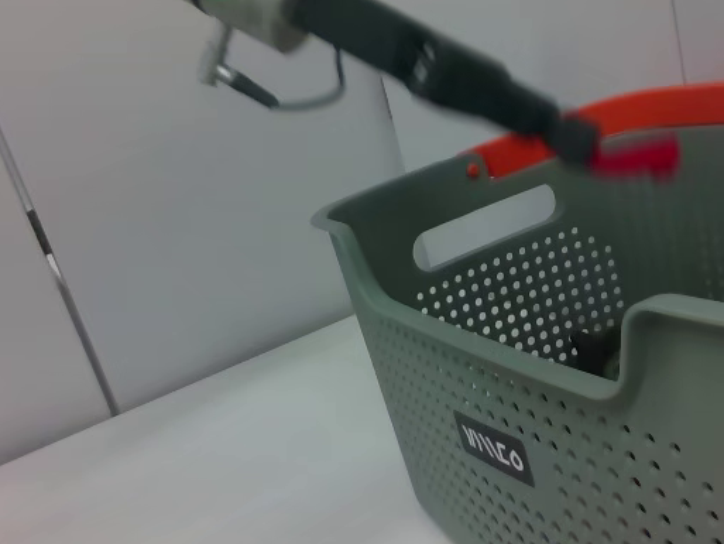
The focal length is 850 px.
**Question:** From the camera's point of view, is the spot at pixel x=401, y=493 or the spot at pixel x=7, y=390 farther away? Return JSON.
**Answer:** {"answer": "spot at pixel x=7, y=390"}

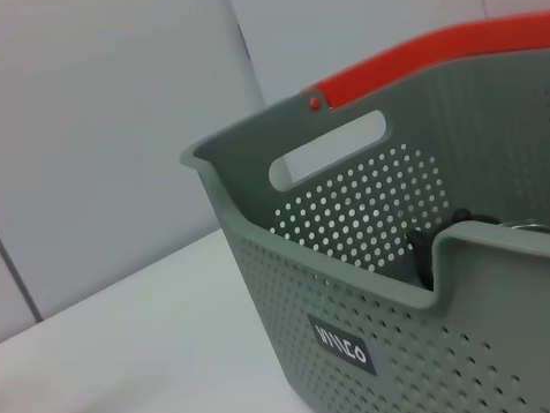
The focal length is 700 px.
**Question:** From the camera's point of view, is the spot at pixel x=460, y=249 or the spot at pixel x=137, y=117 farther away? Return JSON.
**Answer:** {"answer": "spot at pixel x=137, y=117"}

